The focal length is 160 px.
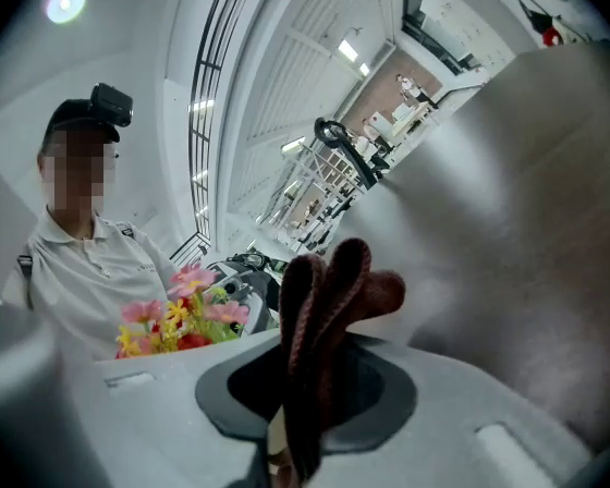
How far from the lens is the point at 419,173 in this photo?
0.946 ft

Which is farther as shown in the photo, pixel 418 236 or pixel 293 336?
pixel 418 236

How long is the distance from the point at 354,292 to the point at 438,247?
0.151 meters

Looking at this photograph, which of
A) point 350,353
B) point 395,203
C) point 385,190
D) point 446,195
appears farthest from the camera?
point 385,190

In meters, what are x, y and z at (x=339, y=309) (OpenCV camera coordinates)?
(0.015, 0.030, 0.070)

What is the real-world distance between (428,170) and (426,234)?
179 millimetres

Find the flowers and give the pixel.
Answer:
(177, 319)

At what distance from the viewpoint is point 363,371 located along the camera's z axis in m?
0.068

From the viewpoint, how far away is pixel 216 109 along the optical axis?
1938 millimetres

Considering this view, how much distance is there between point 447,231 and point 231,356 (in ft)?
0.742

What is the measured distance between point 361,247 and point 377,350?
0.052 m

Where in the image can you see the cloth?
(328, 289)

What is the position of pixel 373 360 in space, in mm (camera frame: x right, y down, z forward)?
(33, 57, 67)

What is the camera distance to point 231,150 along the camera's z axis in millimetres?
2557

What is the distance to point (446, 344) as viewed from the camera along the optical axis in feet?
0.288

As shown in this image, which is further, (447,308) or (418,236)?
(418,236)

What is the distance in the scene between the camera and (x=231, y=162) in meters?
2.746

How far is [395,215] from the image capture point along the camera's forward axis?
284mm

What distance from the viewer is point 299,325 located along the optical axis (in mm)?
72
